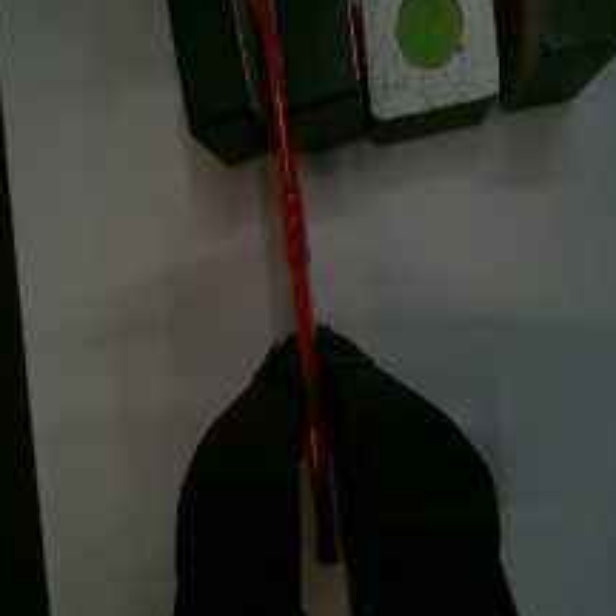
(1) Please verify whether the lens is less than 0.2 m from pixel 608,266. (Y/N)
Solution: Y
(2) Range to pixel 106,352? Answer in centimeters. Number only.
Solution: 17.6
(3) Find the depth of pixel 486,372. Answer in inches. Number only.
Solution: 6.0
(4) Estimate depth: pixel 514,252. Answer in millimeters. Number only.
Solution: 152
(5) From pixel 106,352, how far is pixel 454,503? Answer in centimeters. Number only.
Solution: 14.6
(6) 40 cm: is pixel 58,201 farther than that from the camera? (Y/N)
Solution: N
